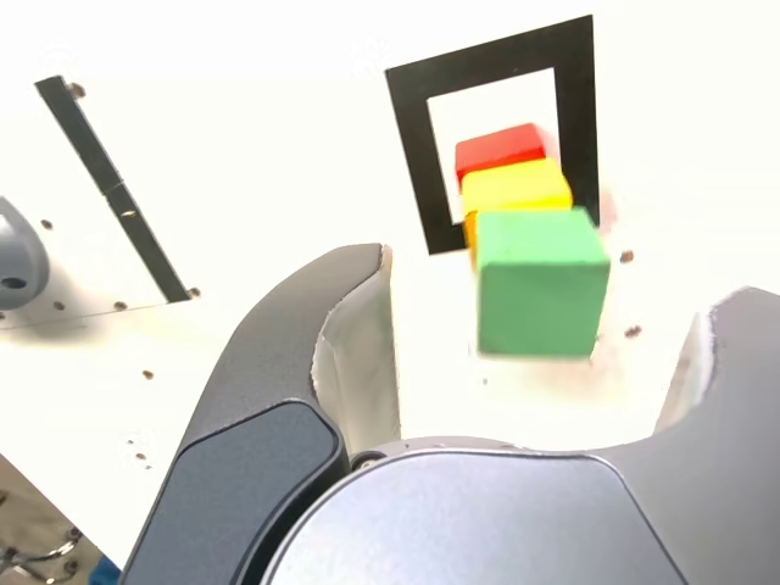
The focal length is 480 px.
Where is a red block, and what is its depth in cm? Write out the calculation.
Location: (513, 145)
Endpoints: (456, 163), (541, 138)
Apparent size = sqrt((541 - 456)^2 + (163 - 138)^2) = 89 px
True size: about 4.0 cm
Distance = focal length * true size / apparent size = 480 * 4.0 / 89 = 21.6 cm
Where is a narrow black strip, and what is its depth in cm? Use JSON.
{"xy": [53, 88], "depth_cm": 26.1}
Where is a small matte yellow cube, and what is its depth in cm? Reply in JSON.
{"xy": [534, 183], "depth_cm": 19.0}
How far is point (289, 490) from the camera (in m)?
0.062
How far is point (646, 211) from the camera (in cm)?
25.6
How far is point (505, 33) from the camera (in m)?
0.218
